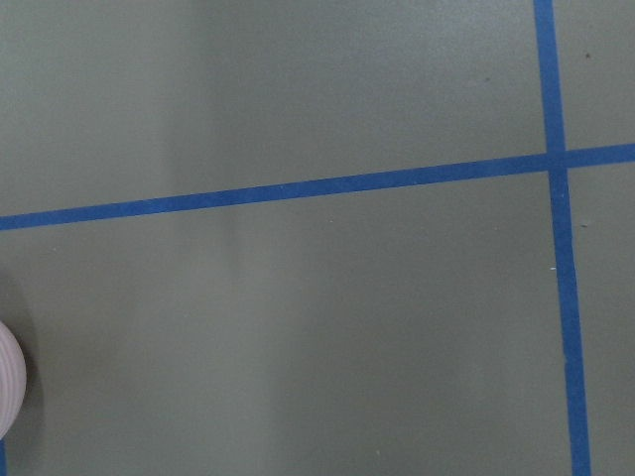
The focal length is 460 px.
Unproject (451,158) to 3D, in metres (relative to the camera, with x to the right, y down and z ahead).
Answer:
(0.081, -0.047, 0.275)

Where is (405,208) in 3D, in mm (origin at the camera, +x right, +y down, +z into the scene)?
(54, -17, 281)

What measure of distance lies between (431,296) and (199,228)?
156 millimetres

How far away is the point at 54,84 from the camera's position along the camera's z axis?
1.069 feet

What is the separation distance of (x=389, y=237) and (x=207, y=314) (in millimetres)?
131

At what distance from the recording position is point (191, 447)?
309mm

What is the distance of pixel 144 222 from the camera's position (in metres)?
0.314

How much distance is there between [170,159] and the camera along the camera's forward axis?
310 mm

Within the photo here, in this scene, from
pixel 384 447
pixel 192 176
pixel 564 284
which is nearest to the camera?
pixel 564 284

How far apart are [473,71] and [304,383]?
21.9 centimetres

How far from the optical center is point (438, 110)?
277 millimetres

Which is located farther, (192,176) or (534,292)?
(192,176)

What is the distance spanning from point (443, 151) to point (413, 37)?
7.2cm

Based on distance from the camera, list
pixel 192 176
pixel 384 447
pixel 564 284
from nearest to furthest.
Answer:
pixel 564 284 < pixel 384 447 < pixel 192 176

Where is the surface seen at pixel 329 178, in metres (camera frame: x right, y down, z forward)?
(0.008, -0.036, 0.290)

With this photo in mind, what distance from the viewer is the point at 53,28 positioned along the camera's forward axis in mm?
326

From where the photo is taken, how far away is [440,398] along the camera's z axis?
0.279m

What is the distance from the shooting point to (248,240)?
0.300 metres

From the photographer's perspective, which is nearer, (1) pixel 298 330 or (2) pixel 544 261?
(2) pixel 544 261

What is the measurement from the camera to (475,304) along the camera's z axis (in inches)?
10.79

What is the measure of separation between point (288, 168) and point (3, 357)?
0.225 meters

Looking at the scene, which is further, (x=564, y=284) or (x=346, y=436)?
(x=346, y=436)

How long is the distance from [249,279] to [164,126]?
0.391 ft
